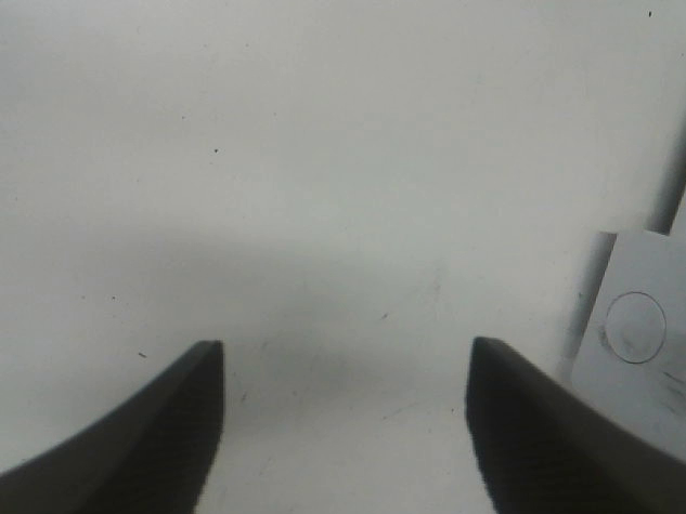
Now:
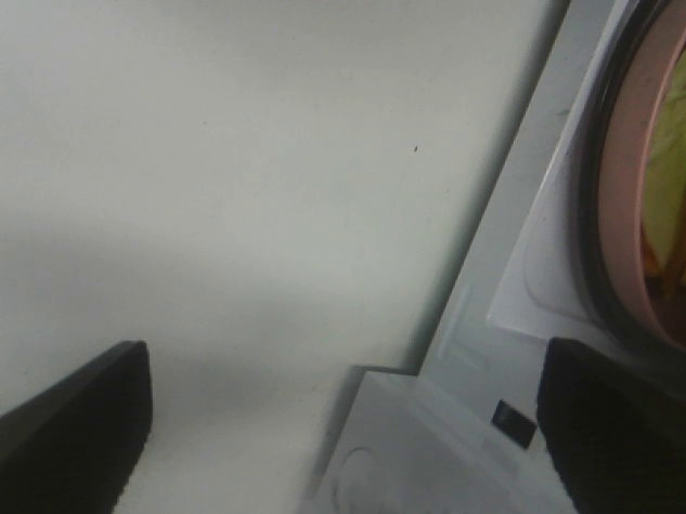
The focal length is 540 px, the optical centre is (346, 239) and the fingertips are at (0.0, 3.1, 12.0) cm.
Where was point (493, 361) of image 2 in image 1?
out of view
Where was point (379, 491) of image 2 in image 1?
[660, 323]
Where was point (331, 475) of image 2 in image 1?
[595, 325]
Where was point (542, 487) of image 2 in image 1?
out of view
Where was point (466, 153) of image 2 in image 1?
out of view
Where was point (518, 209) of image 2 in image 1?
out of view
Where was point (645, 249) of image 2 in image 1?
out of view
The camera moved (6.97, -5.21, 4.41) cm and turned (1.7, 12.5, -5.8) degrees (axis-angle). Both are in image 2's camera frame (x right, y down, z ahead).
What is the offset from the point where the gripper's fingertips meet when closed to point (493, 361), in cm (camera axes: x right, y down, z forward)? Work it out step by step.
Same point in image 1: out of view, so can't triangulate
Estimated depth ≈ 24.4 cm
Right of the camera = (x - centre x) × depth / focal length = (493 - 346) × 24.4 / 540 = 6.6 cm
Down from the camera = (y - centre y) × depth / focal length = (361 - 239) × 24.4 / 540 = 5.5 cm
From the fingertips = (right, down, depth) - fingertips = (6.6, 5.5, 24.4) - (0.0, 3.1, 12.0) = (6.6, 2.4, 12.4) cm
Would closing now pinch that exact spot? no
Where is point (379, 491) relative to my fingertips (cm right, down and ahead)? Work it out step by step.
Same point in image 1: (660, 323)
Lens distortion: small
Without the rotation = (660, 323) rotated by (-1.7, -12.5, 5.8) degrees = (510, 354)
Disparity in y = 354 - 491 = -137 px
Pixels from centre = 354 - 239 = 115 px
Depth = (focal length × move down - pixels from centre × move ahead) / disparity = (540 × (-5.21) - 115 × 4.41) / (-137) = (-2813.4 - 507.15) / (-137) = -3320.55 / (-137) = 24.2 cm
Right of the camera = (x - centre x) × depth / focal length = (379 - 346) × 24.2 / 540 = 1.5 cm
Down from the camera = (y - centre y) × depth / focal length = (491 - 239) × 24.2 / 540 = 11.3 cm
From the fingertips = (right, down, depth) - fingertips = (1.5, 11.3, 24.2) - (0.0, 3.1, 12.0) = (1.5, 8.2, 12.2) cm
Would closing now pinch that exact spot? no
